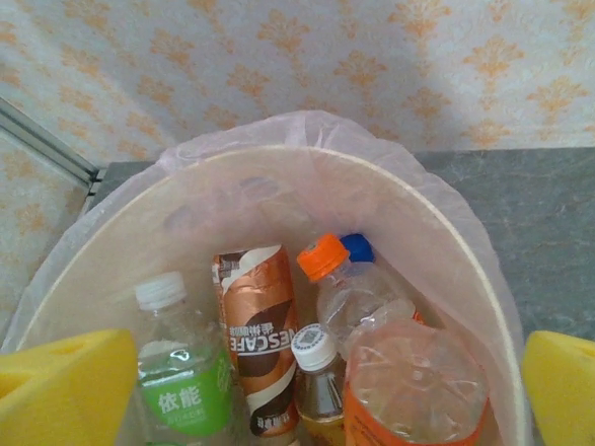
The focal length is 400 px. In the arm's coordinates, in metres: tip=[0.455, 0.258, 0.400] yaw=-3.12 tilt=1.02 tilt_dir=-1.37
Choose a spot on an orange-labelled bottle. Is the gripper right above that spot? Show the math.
Orange-labelled bottle: pixel (416, 390)
Going straight down, the gripper lands at: (389, 388)
Gap right in the picture ≈ 0.011 m
Gap up in the picture ≈ 0.000 m
Picture right, in the arm's axes = (cos(yaw), sin(yaw)) = (cos(-3.12), sin(-3.12)) = (-1.000, -0.022)
Picture up, in the arm's axes = (-sin(yaw), cos(yaw)) = (0.022, -1.000)
Move = gap right * picture right + gap up * picture up = 0.011 * (-1.000, -0.022) + 0.000 * (0.022, -1.000) = (-0.011, 0.000) m
Target = tip + move = (0.455, 0.258) + (-0.011, 0.000) = (0.444, 0.258) m
Distance to move = sqrt((-0.011)^2 + 0.000^2) = 0.011 m
Lined up (within 0.02 m)? 0.011 < 0.02, so yes
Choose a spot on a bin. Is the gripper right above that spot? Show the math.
Bin: pixel (304, 177)
Going straight down, the gripper lands at: (389, 388)
Gap right in the picture ≈ -0.045 m
Gap up in the picture ≈ 0.124 m
Picture right, in the arm's axes = (cos(yaw), sin(yaw)) = (cos(-3.12), sin(-3.12)) = (-1.000, -0.022)
Picture up, in the arm's axes = (-sin(yaw), cos(yaw)) = (0.022, -1.000)
Move = gap right * picture right + gap up * picture up = -0.045 * (-1.000, -0.022) + 0.124 * (0.022, -1.000) = (0.048, -0.123) m
Target = tip + move = (0.455, 0.258) + (0.048, -0.123) = (0.503, 0.135) m
Distance to move = sqrt(0.048^2 + (-0.123)^2) = 0.132 m
Lined up (within 0.02 m)? 0.132 >= 0.02, so no
